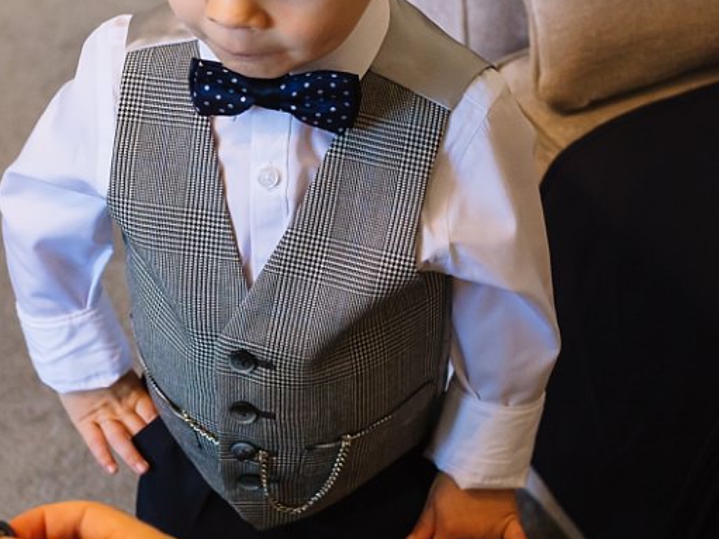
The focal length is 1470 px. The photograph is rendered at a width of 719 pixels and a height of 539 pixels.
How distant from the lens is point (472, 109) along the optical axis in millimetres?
1006

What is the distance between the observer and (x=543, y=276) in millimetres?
1064

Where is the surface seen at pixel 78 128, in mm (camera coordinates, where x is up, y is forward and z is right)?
(102, 1055, -205)

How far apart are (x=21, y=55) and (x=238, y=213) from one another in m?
1.28

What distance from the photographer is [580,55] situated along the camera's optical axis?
57.6 inches

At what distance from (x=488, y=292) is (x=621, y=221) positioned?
37 cm

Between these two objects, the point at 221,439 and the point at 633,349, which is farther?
the point at 633,349

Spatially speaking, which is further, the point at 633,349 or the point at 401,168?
the point at 633,349

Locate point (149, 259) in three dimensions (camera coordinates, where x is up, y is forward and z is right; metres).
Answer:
(0.01, 1.06, -0.15)

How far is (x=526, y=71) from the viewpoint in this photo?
154 centimetres

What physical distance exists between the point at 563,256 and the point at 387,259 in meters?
0.49

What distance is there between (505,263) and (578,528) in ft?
1.96

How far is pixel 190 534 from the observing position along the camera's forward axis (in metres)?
1.26

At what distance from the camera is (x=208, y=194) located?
1.01 m

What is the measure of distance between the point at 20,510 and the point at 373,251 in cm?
80

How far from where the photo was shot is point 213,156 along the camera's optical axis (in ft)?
3.33

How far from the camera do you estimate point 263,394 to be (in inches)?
41.6

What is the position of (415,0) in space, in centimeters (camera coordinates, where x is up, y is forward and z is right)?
(29, 161, 6)

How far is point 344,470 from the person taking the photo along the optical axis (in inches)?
44.3

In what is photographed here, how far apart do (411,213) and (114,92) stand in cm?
23
